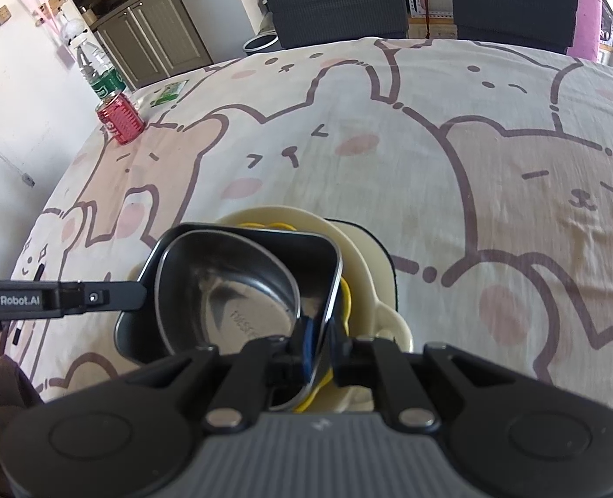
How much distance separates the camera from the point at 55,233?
46.0 cm

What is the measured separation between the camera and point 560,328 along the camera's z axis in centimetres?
19.5

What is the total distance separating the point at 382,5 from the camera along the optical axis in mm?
689

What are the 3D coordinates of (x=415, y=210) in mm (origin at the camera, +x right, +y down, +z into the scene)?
(100, -35, 287)

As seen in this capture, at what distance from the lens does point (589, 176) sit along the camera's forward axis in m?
0.245

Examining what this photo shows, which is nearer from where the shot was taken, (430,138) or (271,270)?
(271,270)

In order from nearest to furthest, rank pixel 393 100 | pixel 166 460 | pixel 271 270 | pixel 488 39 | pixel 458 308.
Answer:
pixel 166 460 < pixel 271 270 < pixel 458 308 < pixel 393 100 < pixel 488 39

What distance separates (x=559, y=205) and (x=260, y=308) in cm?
28.7

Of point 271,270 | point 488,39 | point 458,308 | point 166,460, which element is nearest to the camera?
point 166,460

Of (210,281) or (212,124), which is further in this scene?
(212,124)

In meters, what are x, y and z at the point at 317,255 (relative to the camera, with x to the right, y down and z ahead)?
(0.006, 0.003, 0.178)

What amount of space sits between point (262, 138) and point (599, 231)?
0.404 metres

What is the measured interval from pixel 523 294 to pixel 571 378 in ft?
0.273

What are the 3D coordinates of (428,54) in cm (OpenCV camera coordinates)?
(18.5, -30.3, 41.3)

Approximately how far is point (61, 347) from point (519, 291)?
517mm

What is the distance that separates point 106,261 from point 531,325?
18.61 inches

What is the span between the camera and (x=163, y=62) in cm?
215.8

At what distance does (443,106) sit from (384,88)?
0.088m

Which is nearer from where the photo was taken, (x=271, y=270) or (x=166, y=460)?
(x=166, y=460)

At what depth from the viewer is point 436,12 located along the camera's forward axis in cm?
142.5

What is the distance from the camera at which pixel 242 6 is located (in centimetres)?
165.6

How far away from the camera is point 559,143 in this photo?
0.276 m

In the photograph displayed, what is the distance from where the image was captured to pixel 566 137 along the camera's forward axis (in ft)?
0.905
